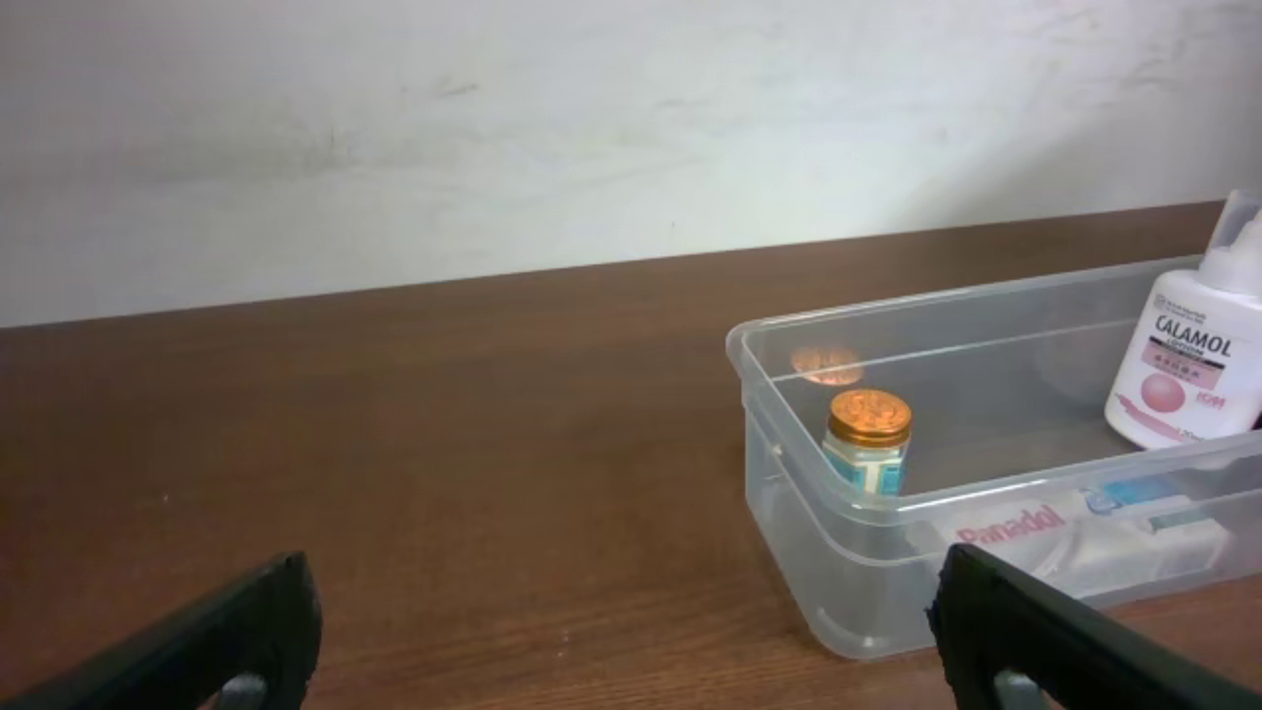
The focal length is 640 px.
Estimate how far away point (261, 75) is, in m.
0.50
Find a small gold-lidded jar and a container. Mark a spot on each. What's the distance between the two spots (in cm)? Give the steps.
Small gold-lidded jar: at (870, 415), depth ≈ 31.9 cm
Container: at (996, 355), depth ≈ 35.4 cm
Gap in the image plane ≈ 8.9 cm
Depth gap = 35.4 - 31.9 = 3.5 cm
Straight-line distance = √(gap in the image plane² + depth gap²) = √(8.9² + 3.5²) = 9.6 cm
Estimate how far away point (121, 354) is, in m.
0.52
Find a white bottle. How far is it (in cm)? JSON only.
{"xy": [1186, 397], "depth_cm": 33.4}
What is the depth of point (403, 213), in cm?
57.2
